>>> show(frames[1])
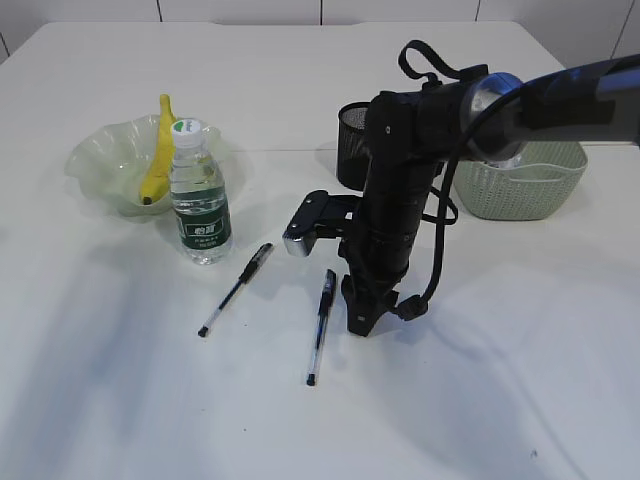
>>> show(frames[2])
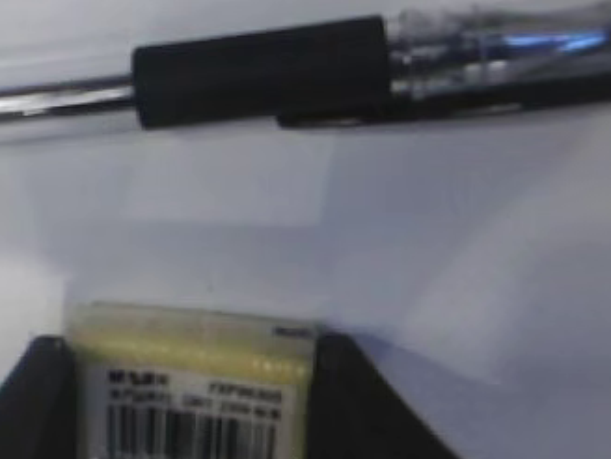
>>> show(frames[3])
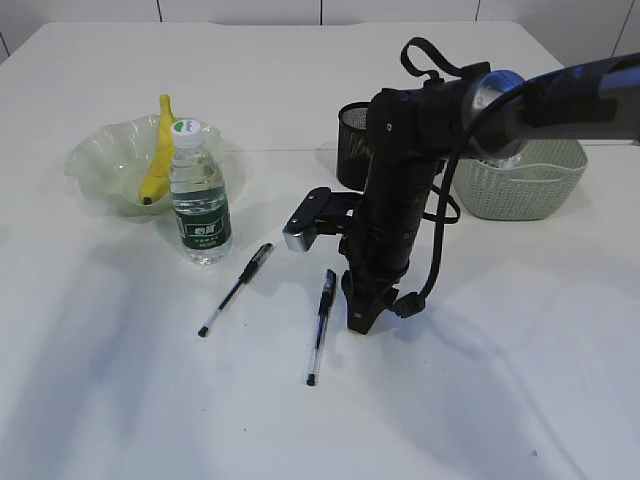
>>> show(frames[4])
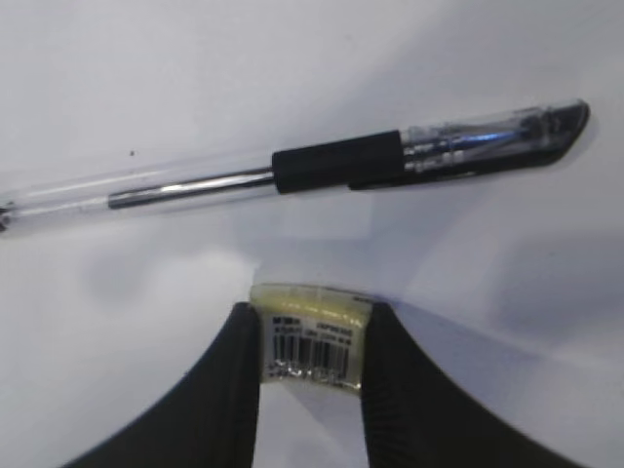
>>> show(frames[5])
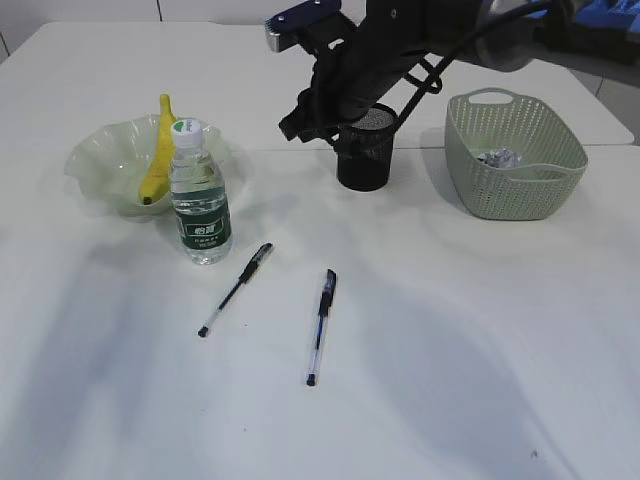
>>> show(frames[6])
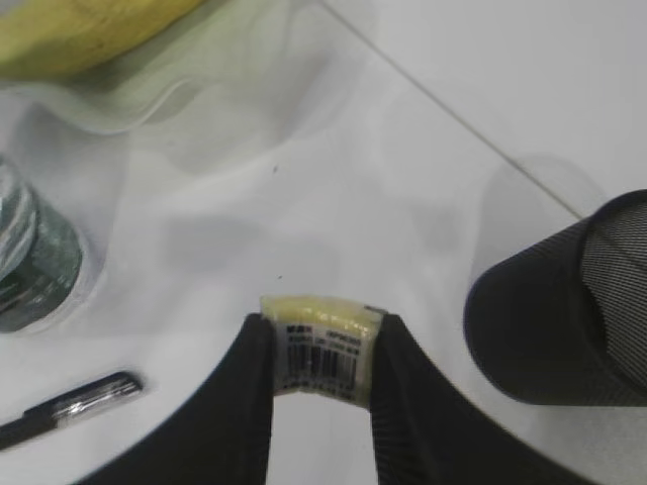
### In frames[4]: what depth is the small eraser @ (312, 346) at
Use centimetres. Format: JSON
{"result_cm": 11.1}

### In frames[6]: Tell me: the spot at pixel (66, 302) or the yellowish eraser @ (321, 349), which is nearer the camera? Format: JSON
{"result": "yellowish eraser @ (321, 349)"}

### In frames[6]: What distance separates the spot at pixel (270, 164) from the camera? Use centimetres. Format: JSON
{"result_cm": 28.8}

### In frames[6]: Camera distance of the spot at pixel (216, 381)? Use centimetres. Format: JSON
{"result_cm": 8.6}

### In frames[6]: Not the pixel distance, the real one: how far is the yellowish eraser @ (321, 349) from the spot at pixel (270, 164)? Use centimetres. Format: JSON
{"result_cm": 19.1}

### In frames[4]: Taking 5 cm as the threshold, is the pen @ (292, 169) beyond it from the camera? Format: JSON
{"result": true}

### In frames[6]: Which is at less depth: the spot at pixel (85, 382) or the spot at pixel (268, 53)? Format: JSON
{"result": "spot at pixel (85, 382)"}

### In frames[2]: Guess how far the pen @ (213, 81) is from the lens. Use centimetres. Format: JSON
{"result_cm": 10.1}

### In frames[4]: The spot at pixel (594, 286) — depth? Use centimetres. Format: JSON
{"result_cm": 11.2}

